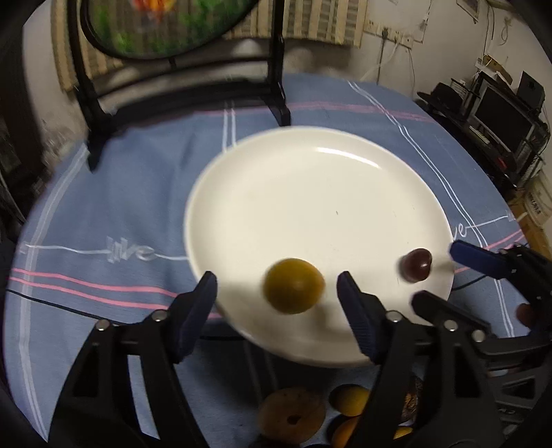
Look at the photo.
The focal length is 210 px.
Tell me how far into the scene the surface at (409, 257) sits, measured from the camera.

16 centimeters

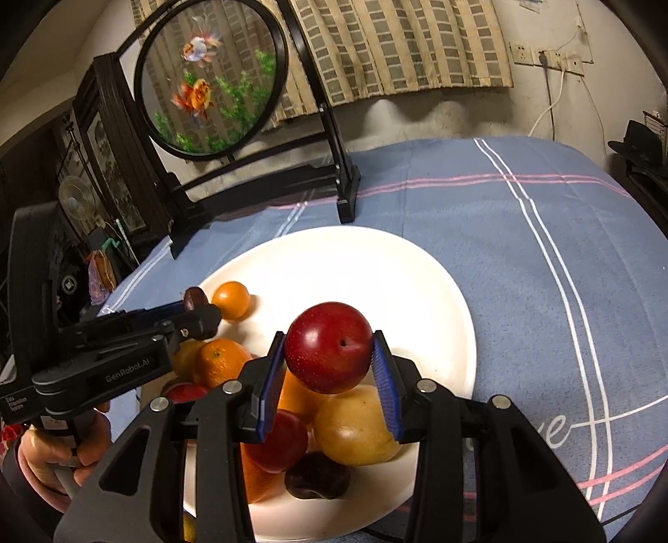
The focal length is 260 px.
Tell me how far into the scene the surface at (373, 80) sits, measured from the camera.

70 centimeters

